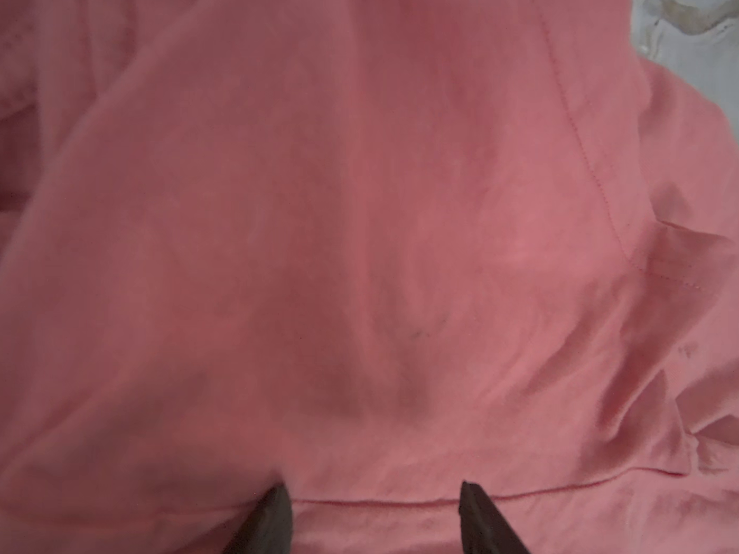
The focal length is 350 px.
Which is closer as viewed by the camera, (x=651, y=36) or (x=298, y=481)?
(x=298, y=481)

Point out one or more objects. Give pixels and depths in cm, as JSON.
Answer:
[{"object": "cloth", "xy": [315, 248], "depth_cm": 9.2}]

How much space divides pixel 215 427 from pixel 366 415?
39 mm

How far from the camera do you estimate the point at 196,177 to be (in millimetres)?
80

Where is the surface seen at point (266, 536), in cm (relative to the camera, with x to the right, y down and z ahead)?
(-2.2, 5.2, 7.3)

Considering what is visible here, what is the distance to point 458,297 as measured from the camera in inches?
4.34

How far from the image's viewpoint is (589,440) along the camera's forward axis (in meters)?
0.137

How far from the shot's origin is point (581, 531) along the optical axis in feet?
0.455

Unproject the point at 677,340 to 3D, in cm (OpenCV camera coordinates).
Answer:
(12.4, 2.4, 13.9)

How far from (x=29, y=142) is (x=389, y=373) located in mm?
95

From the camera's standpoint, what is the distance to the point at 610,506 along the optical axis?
0.467 feet

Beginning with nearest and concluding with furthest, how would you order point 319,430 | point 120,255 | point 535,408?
point 120,255
point 319,430
point 535,408

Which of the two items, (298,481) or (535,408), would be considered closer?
(298,481)

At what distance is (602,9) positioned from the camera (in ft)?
0.363

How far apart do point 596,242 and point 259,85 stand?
0.124 metres

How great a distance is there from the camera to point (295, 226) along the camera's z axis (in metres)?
0.090

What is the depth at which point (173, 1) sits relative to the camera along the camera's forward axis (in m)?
0.080
